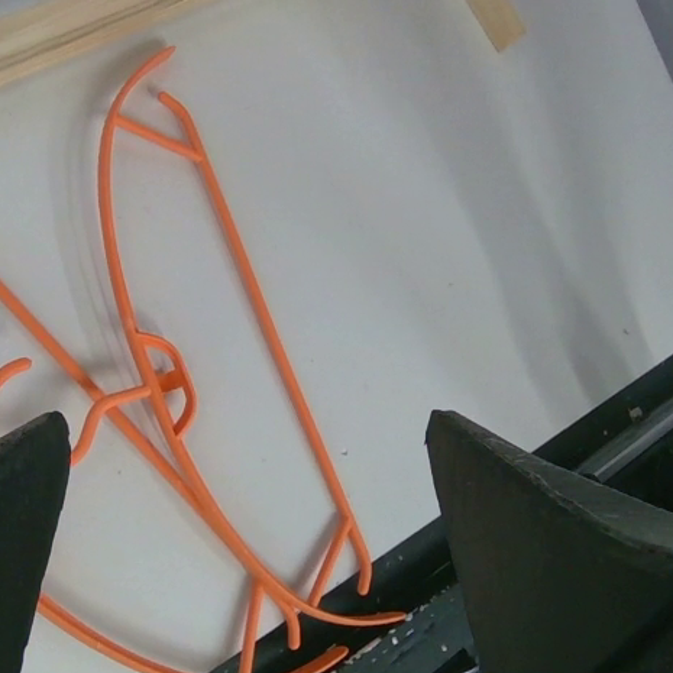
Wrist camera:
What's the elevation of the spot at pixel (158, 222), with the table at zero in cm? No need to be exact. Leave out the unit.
0

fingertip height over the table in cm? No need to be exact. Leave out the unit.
21

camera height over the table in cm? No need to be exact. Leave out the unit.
35

